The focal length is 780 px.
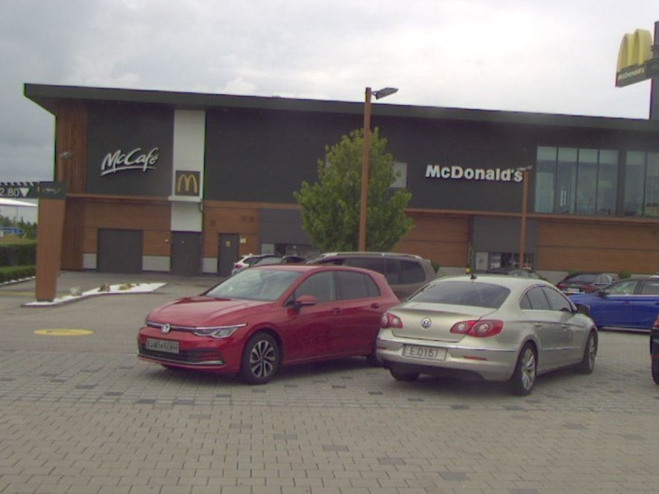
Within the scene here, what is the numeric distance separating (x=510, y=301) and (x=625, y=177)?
3826 centimetres

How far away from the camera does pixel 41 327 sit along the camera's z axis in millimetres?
14775

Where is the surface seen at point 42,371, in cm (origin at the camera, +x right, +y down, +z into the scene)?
(-358, 149, 965)

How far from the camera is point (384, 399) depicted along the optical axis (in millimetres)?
8493

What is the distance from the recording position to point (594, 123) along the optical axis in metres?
42.9

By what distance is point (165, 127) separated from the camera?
41.8 meters

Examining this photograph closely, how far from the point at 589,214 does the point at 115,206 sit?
83.9 ft

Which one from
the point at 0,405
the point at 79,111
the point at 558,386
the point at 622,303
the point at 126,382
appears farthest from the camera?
the point at 79,111

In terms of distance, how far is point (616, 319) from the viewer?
19828mm

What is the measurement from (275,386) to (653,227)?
40.3 meters

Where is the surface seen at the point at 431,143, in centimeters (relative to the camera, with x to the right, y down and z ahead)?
(563, -548, 4327)

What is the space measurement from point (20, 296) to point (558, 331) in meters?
19.2

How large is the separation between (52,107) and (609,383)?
3969 centimetres

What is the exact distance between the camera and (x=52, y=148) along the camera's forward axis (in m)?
41.2

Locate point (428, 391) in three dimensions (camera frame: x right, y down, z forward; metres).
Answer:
(1.17, 1.64, 9.13)

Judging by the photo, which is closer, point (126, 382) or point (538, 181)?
point (126, 382)

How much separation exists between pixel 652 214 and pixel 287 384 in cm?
4026

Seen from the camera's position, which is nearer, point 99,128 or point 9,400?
point 9,400

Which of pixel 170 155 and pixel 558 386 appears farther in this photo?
pixel 170 155

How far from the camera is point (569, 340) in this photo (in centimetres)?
1054

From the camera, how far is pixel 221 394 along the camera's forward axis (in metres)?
8.42

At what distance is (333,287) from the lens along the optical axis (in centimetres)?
1072

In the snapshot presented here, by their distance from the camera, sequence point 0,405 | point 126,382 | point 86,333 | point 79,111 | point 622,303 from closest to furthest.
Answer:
point 0,405, point 126,382, point 86,333, point 622,303, point 79,111
